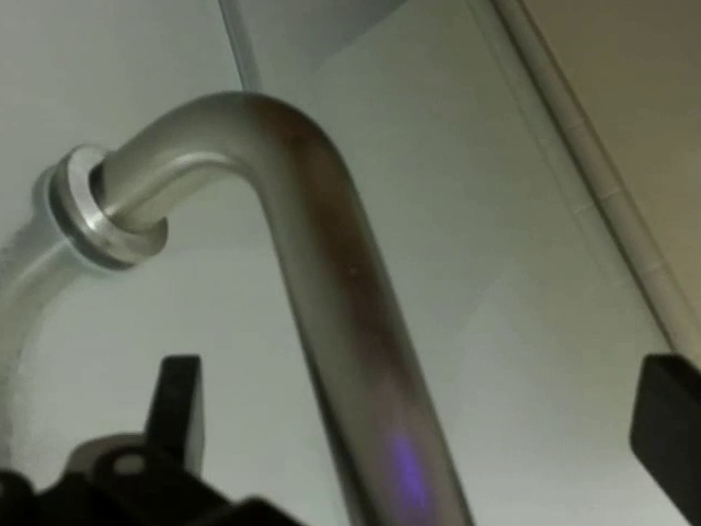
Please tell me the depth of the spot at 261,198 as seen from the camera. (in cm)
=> 16.2 centimetres
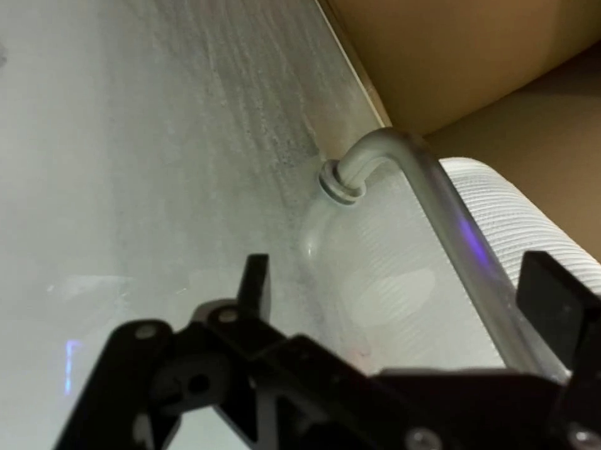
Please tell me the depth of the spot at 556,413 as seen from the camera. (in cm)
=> 7.5 centimetres
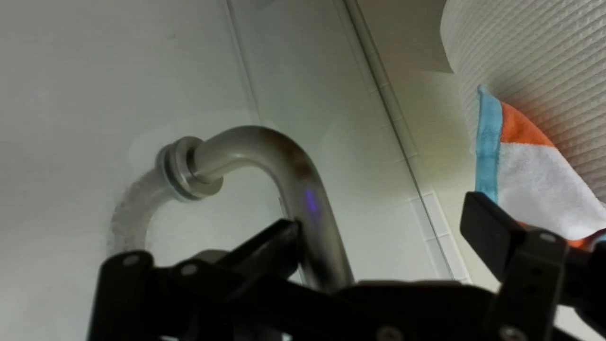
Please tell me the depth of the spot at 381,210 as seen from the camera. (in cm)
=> 87.9 centimetres
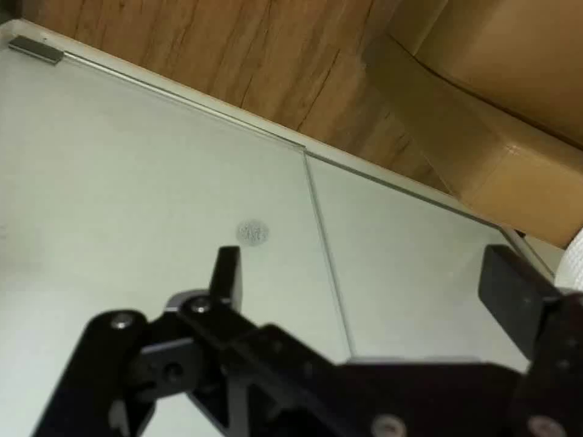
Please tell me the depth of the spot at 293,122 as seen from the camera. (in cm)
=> 124.0 centimetres
